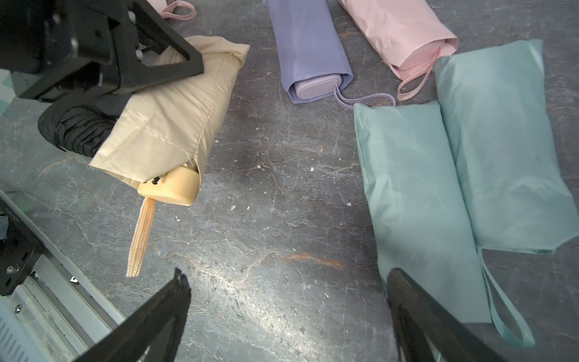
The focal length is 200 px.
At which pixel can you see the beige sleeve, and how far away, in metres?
(169, 106), 0.160 metres

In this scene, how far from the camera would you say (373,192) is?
0.594 ft

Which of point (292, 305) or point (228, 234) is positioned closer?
point (292, 305)

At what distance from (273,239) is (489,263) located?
19.3cm

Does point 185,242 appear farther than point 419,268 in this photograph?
Yes

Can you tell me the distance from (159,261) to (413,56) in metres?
0.354

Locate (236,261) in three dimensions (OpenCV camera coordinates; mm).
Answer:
(-53, 88, 222)

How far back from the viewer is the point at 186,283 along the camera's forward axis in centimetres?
9.5

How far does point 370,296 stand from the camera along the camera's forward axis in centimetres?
18.6

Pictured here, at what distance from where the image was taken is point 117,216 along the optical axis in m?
0.276

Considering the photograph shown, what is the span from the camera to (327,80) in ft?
0.758

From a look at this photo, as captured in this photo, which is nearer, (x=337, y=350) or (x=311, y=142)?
(x=337, y=350)

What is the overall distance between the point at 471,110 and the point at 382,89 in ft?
0.295

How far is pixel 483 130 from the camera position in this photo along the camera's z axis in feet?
0.543

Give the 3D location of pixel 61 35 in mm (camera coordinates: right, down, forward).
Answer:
(-118, -69, 106)

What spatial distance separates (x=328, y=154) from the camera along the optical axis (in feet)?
0.763

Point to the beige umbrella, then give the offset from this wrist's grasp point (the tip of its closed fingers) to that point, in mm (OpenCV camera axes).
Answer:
(170,188), offset (-86, -41, 57)

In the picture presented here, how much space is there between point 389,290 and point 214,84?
0.194m

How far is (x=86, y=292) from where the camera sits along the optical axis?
256 millimetres
